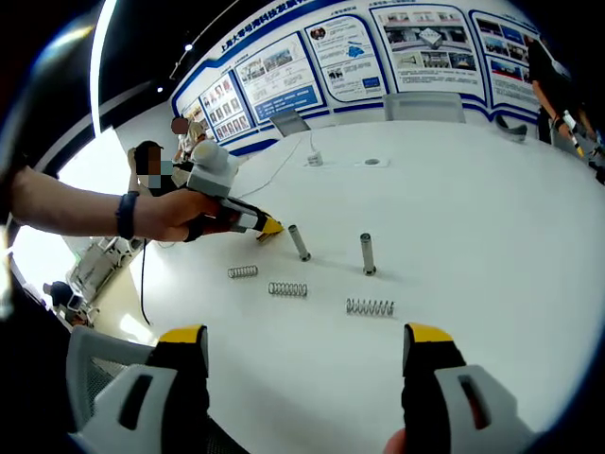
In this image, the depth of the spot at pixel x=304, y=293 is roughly 23.7 centimeters.
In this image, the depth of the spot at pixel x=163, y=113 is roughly 297.2 centimeters.
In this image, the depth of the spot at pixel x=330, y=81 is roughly 170.5 centimeters.
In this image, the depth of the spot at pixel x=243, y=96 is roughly 230.8 centimeters.
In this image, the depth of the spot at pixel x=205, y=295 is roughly 28.9 centimeters.
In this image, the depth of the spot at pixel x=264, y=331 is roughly 21.2 centimeters.
